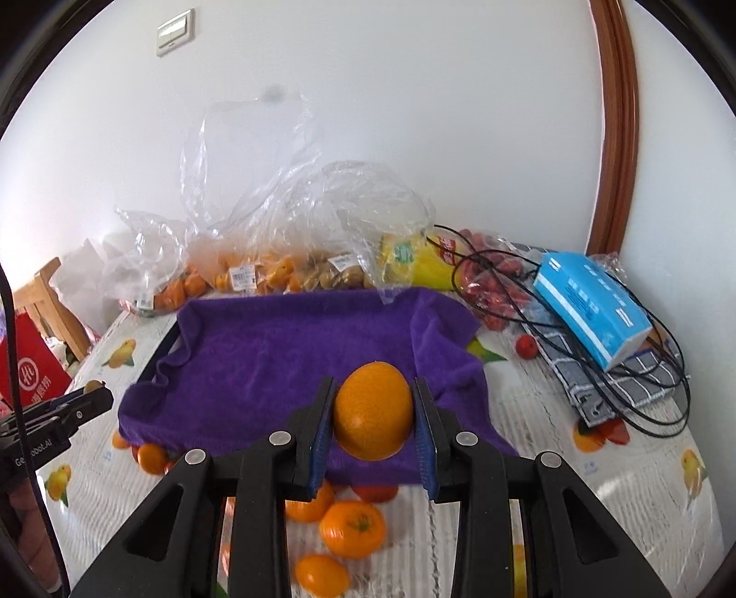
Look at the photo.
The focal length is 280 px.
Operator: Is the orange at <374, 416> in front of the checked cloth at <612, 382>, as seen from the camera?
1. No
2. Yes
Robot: 2
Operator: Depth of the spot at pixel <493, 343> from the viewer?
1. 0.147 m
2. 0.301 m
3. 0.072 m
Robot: 2
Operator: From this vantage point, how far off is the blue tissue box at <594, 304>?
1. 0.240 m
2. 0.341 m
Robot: 1
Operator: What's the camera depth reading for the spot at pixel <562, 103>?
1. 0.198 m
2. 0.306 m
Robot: 2
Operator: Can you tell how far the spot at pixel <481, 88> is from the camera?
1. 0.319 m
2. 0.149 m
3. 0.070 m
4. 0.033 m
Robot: 1
